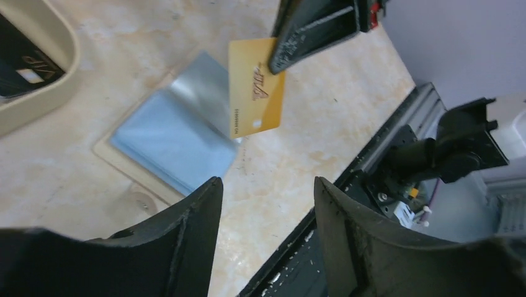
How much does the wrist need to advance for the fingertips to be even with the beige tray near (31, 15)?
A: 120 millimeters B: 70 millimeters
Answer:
A
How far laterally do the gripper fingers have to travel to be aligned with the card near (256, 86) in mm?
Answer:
9 millimeters to the left.
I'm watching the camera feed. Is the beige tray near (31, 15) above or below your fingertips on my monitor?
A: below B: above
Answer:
B
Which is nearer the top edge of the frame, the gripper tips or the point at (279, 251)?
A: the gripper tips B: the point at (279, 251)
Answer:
A
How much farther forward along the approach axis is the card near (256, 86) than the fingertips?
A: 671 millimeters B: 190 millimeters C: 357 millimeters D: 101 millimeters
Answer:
D
